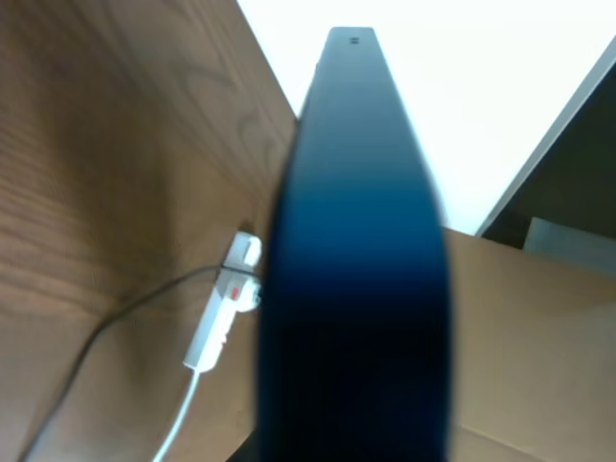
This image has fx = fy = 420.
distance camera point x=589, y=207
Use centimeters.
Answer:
Roughly 87.1 centimeters.
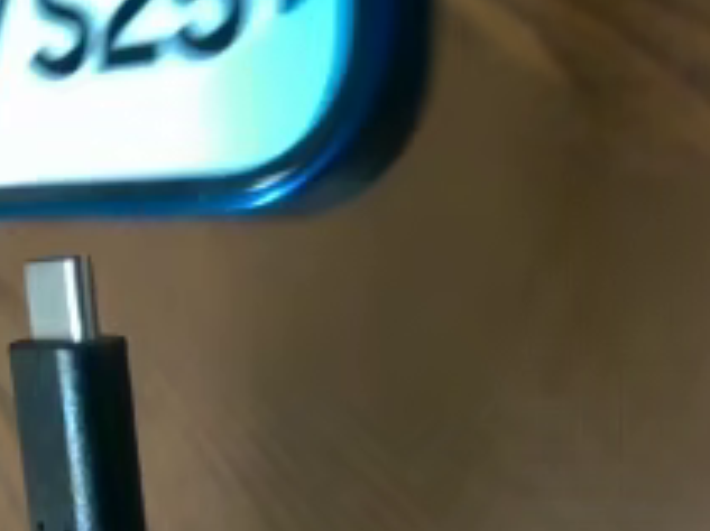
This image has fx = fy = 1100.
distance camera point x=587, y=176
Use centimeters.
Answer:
Roughly 35.5 centimeters.
